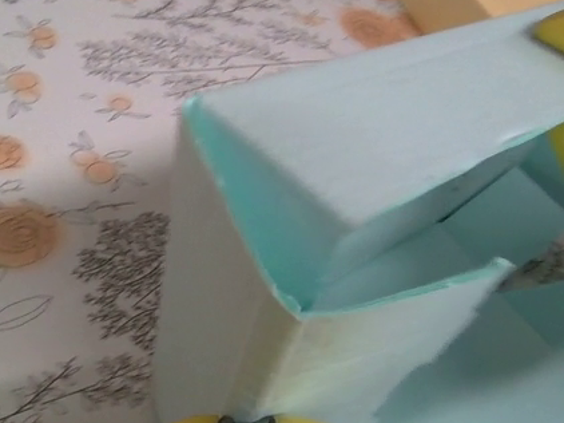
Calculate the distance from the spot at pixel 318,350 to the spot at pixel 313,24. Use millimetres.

276 mm

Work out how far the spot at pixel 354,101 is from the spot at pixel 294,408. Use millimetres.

58 mm

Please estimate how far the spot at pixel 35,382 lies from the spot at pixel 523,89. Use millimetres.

148 mm

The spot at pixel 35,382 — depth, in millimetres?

145 mm

